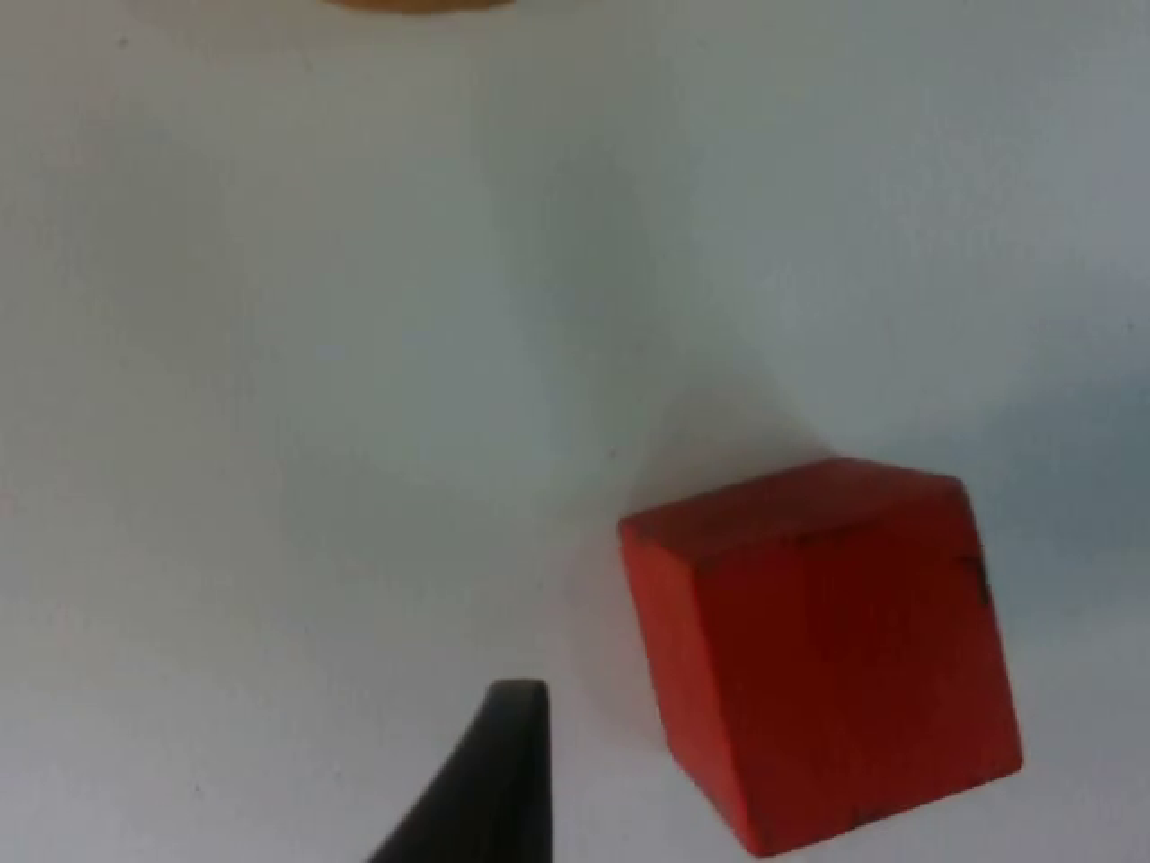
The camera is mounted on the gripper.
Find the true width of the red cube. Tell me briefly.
Approximately 6.5 cm.
